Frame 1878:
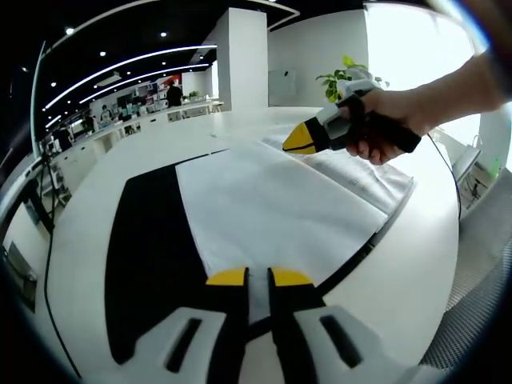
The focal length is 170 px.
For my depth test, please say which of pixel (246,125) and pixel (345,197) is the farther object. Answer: pixel (246,125)
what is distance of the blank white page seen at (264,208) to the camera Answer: 0.18 m
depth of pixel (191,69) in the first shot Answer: 4.97 m
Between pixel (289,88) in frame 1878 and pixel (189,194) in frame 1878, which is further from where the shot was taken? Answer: pixel (289,88) in frame 1878
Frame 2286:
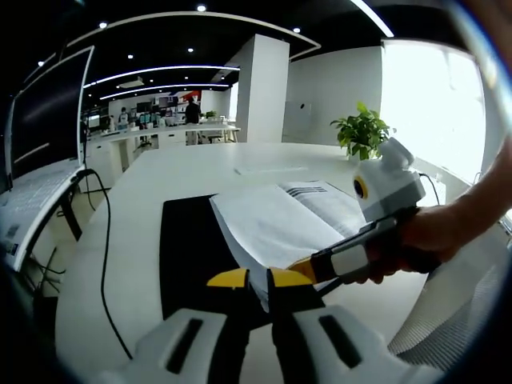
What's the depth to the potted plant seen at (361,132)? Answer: 0.75 m
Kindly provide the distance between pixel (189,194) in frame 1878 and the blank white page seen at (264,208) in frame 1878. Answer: 0.10 m
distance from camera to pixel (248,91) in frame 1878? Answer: 2.53 m
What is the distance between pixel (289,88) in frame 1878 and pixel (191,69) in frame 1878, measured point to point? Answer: 4.77 m
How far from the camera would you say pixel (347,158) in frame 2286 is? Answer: 1.00 m
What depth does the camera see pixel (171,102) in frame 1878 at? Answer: 3.52 m
